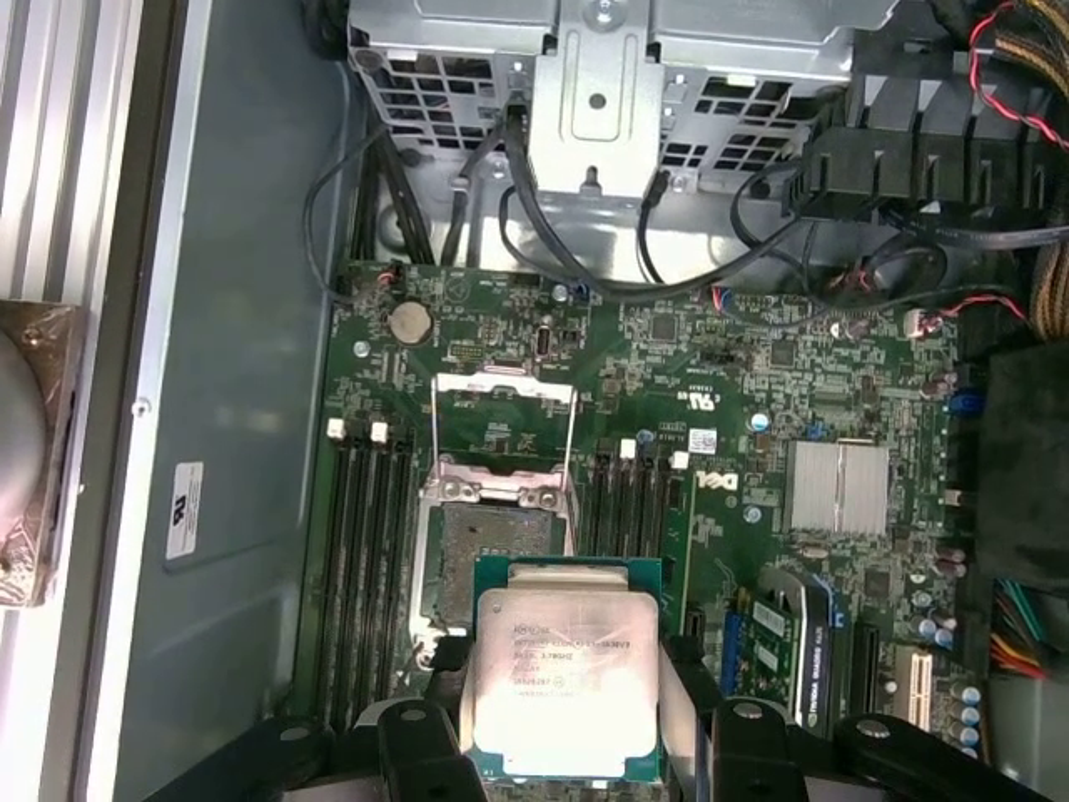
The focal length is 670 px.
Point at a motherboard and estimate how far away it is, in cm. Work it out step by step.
Position in the image: (759, 450)
Endpoints: (313, 494), (942, 515)
Apparent size = sqrt((942 - 313)**2 + (515 - 494)**2) = 629 px
Physical size ~ 30.1 cm
Distance = focal length * physical size / apparent size = 670 * 30.1 / 629 = 32.1 cm
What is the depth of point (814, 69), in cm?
24.8
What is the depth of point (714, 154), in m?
0.317
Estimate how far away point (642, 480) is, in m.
0.310
